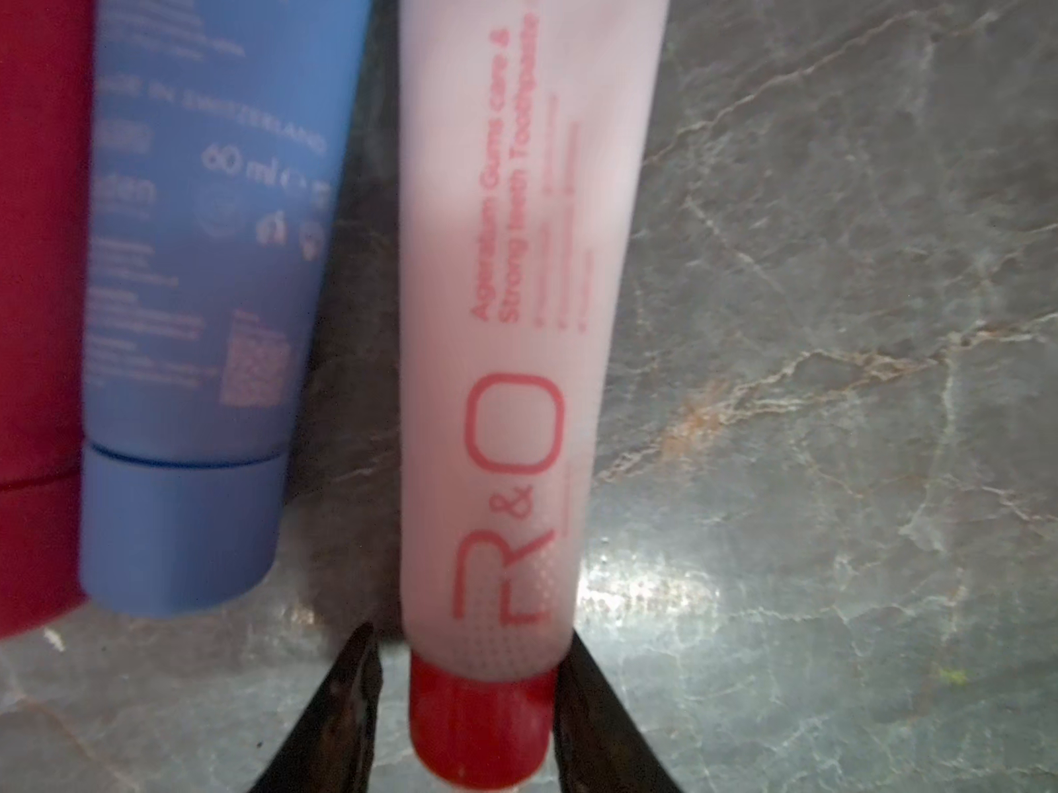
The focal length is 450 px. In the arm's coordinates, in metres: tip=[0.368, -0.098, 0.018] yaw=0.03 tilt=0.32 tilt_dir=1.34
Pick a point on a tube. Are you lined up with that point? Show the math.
Tube: pixel (227, 80)
Spot straight below the gripper: (464, 645)
Error right in the image ≈ -0.033 m
Error up in the image ≈ 0.094 m
Image right, in the arm's axes = (cos(yaw), sin(yaw)) = (cos(0.03), sin(0.03)) = (1.000, 0.030)
Image up, in the arm's axes = (-sin(yaw), cos(yaw)) = (-0.030, 1.000)
Move = error right × image right + error up × image up = -0.033 × (1.000, 0.030) + 0.094 × (-0.030, 1.000) = (-0.036, 0.093) m
New position = tip + move = (0.368, -0.098) + (-0.036, 0.093) = (0.332, -0.005) m
Length of the move = √((-0.036)² + 0.093²) = 0.100 m
Lined up (within 0.02 m)? 0.100 ≥ 0.02, so no
